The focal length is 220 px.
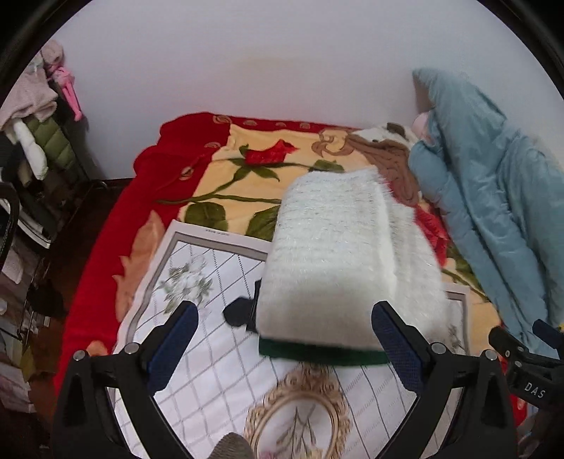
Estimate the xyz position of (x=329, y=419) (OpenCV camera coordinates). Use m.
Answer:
(0.085, 0.332, 0.286)

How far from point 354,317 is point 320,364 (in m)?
0.150

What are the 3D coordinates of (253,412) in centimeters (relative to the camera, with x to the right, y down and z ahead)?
(-5.4, 31.1, 29.3)

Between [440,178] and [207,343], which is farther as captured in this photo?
[440,178]

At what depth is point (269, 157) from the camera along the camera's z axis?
651mm

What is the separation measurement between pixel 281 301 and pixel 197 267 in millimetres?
248

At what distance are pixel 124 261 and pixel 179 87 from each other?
746 millimetres

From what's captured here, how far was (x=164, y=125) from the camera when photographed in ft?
2.608

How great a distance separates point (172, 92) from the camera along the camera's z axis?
0.696 meters

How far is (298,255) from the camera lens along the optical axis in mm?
318

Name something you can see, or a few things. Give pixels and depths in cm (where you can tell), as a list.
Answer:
- rack [39,135]
- fuzzy white sweater [335,258]: 29.7 cm
- white patterned cloth [198,353]: 34.9 cm

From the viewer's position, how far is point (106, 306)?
1.221 ft

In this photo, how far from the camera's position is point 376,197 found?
30.4cm

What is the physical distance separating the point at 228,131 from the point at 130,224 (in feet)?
1.601

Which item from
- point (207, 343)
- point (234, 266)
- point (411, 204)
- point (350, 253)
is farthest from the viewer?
point (411, 204)

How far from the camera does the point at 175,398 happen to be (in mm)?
291

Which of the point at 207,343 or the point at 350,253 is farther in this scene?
the point at 207,343

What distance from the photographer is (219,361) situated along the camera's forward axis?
0.345m
